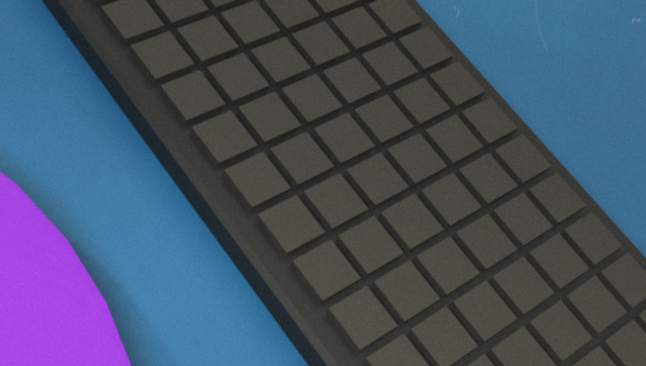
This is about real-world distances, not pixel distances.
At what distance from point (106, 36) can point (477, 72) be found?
0.462ft

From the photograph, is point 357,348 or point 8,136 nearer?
point 357,348

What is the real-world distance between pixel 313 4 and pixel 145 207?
10.7 cm

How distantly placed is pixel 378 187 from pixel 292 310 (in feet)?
0.185

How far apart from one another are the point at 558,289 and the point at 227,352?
114 millimetres

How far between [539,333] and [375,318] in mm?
56

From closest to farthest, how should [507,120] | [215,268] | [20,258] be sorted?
[20,258], [215,268], [507,120]

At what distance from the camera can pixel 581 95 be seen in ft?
1.376

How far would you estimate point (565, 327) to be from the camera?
330mm

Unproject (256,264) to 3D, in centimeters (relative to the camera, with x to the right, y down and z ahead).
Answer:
(-2.1, 2.6, 31.4)

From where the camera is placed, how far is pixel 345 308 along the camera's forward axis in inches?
12.20

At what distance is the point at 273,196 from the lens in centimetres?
32.5

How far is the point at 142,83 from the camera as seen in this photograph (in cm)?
33.9

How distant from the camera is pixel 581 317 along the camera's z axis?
336 mm

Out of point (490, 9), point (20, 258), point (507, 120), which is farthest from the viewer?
point (490, 9)

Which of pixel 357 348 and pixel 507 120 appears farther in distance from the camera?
pixel 507 120

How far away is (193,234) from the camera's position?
0.329 metres

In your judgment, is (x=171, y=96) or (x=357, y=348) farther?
(x=171, y=96)

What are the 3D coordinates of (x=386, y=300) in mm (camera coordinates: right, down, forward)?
(20, 37, 317)

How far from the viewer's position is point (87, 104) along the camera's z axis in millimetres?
345

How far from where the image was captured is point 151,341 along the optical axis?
30.4 cm

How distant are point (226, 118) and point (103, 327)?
89 millimetres

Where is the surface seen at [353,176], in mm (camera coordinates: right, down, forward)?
(10, -2, 339)
